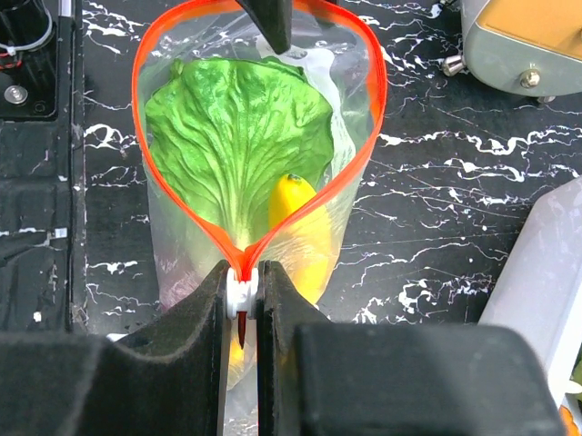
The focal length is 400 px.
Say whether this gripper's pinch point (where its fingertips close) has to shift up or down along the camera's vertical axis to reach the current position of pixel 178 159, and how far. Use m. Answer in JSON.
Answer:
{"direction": "up", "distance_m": 0.050}

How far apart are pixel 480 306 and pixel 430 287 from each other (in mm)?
65

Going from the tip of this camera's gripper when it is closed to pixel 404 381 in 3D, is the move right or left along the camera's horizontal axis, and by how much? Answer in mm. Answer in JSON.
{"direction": "right", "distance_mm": 26}

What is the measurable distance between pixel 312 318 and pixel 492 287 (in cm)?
44.4

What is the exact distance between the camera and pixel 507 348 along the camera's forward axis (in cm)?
3.4

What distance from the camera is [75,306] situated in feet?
1.094

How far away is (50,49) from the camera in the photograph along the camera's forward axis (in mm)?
387

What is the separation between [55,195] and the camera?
1.168 ft

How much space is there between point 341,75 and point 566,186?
0.374 m

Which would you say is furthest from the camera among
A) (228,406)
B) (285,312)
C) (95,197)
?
(95,197)

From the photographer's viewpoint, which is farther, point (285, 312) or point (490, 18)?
point (490, 18)

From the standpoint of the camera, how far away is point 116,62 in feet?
1.350

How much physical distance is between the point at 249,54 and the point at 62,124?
255 mm

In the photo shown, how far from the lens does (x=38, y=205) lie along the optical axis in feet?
1.143

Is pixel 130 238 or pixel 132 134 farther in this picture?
pixel 132 134

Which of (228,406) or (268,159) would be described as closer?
(268,159)

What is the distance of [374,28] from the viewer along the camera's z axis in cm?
53.4

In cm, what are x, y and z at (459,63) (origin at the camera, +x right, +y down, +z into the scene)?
(21.8, -20.1, 52.4)

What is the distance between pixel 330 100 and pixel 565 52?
39.9 cm

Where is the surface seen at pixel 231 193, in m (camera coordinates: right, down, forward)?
(-0.032, -0.013, 0.211)

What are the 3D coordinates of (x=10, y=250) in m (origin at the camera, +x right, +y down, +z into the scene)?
(-0.247, 0.028, 0.330)

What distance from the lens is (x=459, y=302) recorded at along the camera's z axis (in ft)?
1.465

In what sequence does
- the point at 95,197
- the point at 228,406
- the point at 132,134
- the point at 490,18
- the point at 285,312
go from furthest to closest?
the point at 490,18 > the point at 132,134 > the point at 95,197 > the point at 228,406 > the point at 285,312

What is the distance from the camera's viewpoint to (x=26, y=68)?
1.226 feet

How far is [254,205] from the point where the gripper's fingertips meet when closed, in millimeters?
70

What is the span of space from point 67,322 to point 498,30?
53.1 centimetres

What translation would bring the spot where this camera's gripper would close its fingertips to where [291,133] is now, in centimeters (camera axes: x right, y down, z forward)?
(1.7, -6.5, 7.0)
